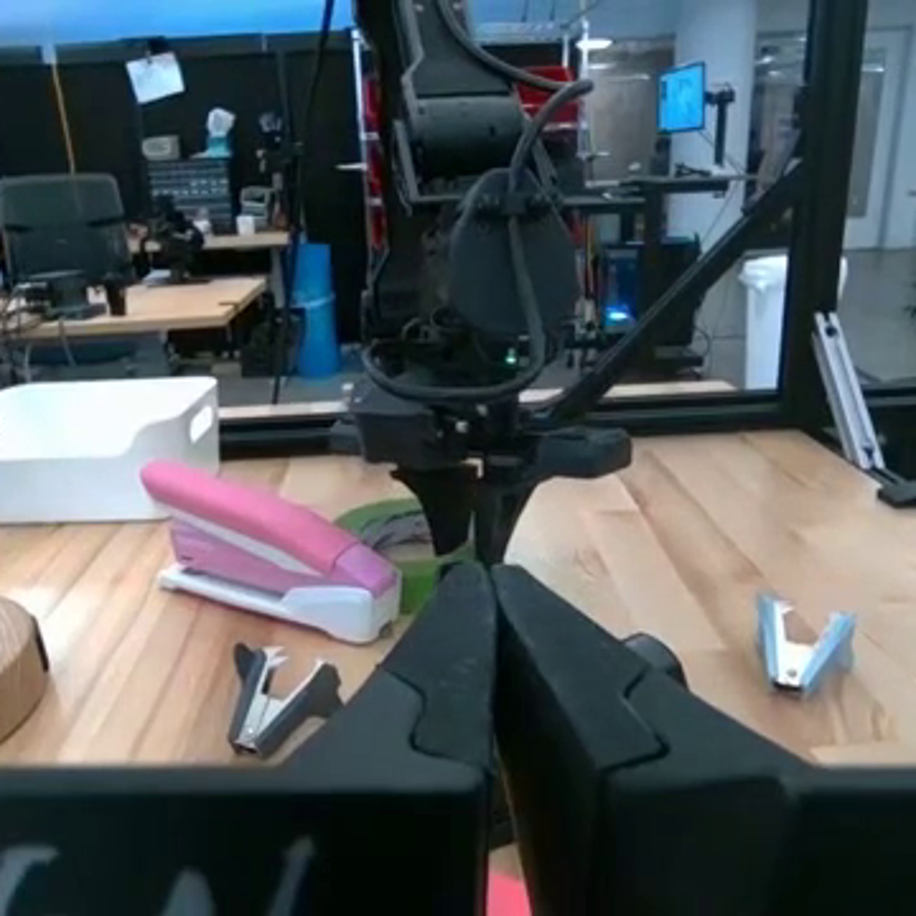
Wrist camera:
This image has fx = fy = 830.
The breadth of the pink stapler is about 6.7 cm.
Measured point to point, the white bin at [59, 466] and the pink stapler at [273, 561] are 23.4 cm apart.
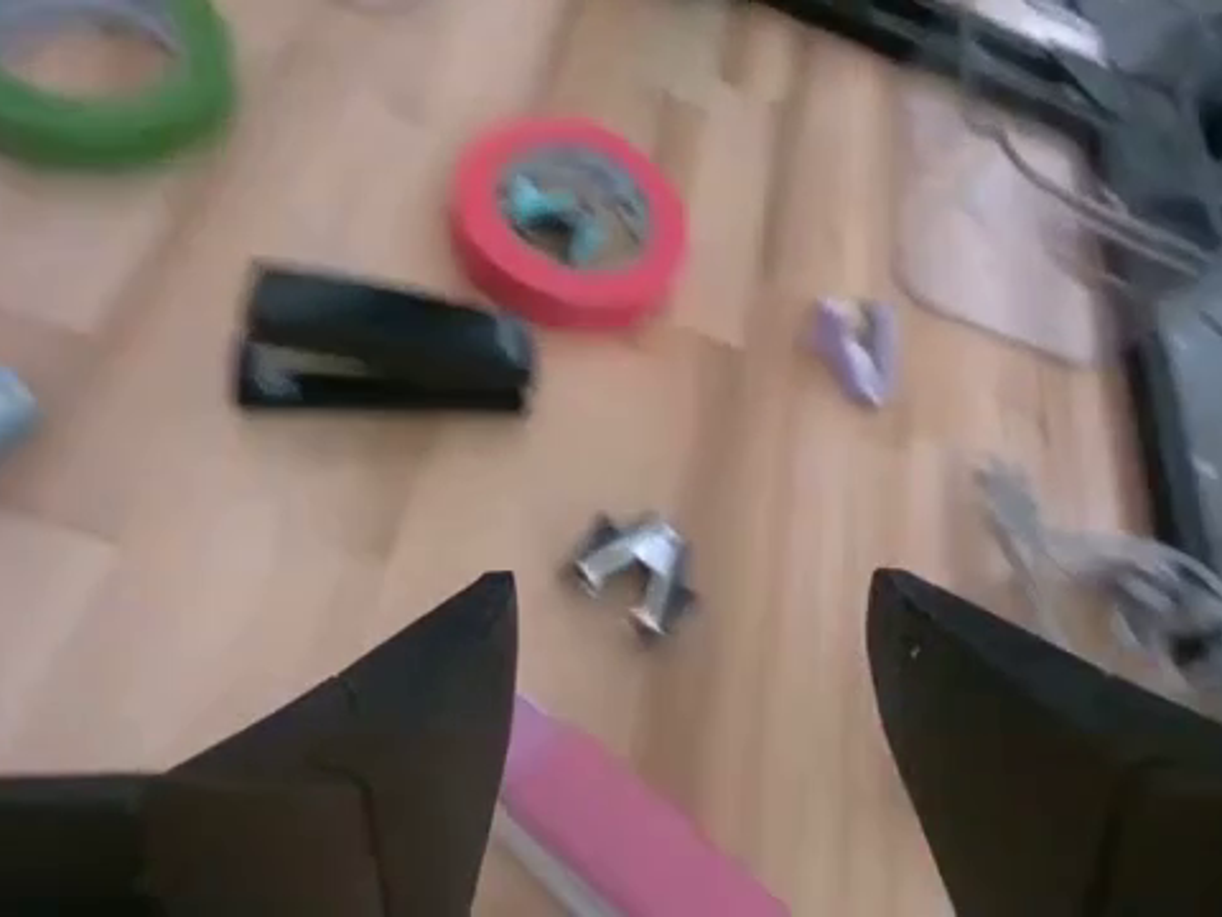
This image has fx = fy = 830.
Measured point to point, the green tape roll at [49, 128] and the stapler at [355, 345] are 16.9 cm apart.
